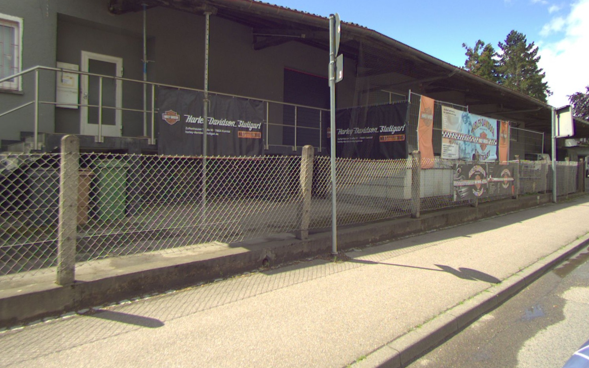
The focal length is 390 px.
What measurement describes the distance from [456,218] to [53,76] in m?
9.25

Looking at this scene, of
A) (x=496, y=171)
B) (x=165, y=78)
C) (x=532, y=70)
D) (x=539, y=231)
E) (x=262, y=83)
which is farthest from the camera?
(x=532, y=70)

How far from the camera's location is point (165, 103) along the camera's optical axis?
7679 mm

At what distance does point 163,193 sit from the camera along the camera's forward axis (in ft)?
31.6

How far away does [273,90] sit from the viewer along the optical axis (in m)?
11.9

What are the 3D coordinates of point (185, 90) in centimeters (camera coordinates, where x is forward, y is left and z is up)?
(796, 229, 187)

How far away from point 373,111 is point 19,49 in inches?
313

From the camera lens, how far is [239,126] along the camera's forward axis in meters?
8.96

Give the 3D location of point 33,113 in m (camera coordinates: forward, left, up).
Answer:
(7.44, 5.19, 1.34)

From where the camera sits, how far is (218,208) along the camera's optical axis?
340 inches

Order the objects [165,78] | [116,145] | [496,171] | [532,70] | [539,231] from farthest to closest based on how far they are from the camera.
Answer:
[532,70] > [496,171] > [165,78] > [539,231] > [116,145]

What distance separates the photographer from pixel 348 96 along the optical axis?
14539mm

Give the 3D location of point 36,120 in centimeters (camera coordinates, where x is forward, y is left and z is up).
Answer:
(748, 515, 121)

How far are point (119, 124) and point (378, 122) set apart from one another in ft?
20.9

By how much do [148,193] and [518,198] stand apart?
34.0ft

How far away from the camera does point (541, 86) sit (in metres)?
62.3

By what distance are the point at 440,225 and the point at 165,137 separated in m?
5.87

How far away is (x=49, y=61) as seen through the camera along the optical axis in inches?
299

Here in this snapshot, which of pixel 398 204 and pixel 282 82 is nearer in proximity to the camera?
pixel 398 204

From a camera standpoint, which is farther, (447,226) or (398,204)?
(398,204)

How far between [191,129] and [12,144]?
322 cm

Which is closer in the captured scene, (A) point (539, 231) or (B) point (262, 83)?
(A) point (539, 231)

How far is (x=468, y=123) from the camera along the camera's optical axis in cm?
1173
